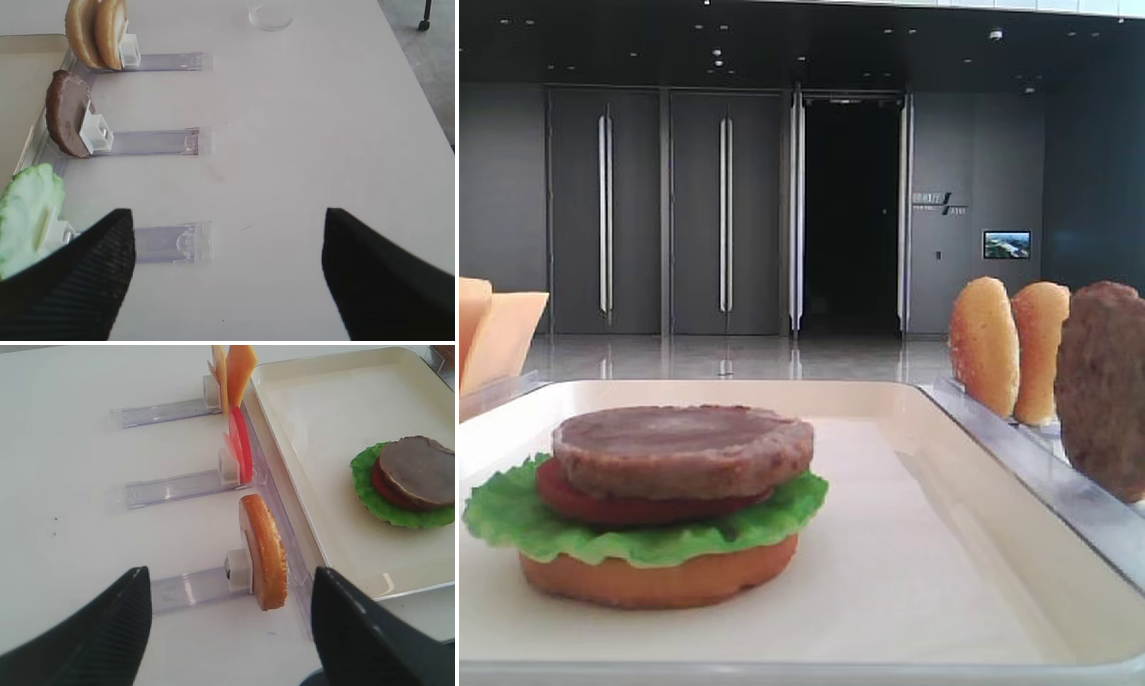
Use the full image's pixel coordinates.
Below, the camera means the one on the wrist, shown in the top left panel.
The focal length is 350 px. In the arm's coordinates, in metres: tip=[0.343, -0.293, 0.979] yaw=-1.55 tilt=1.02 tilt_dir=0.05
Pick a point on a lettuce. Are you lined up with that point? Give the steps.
Lettuce: at (25, 217)
Where the gripper would land, going straight down: (236, 339)
Offset right in the picture: about -0.161 m
Offset up in the picture: about 0.072 m
Picture right, in the arm's axes = (cos(yaw), sin(yaw)) = (cos(-1.55), sin(-1.55)) = (0.021, -1.000)
Picture up, in the arm's axes = (-sin(yaw), cos(yaw)) = (1.000, 0.021)
Move = offset right * picture right + offset up * picture up = -0.161 * (0.021, -1.000) + 0.072 * (1.000, 0.021) = (0.069, 0.163) m
New position = tip + move = (0.343, -0.293) + (0.069, 0.163) = (0.412, -0.130) m
Length of the move = sqrt(0.069^2 + 0.163^2) = 0.177 m
Lined up (within 0.02 m)? 0.177 >= 0.02, so no
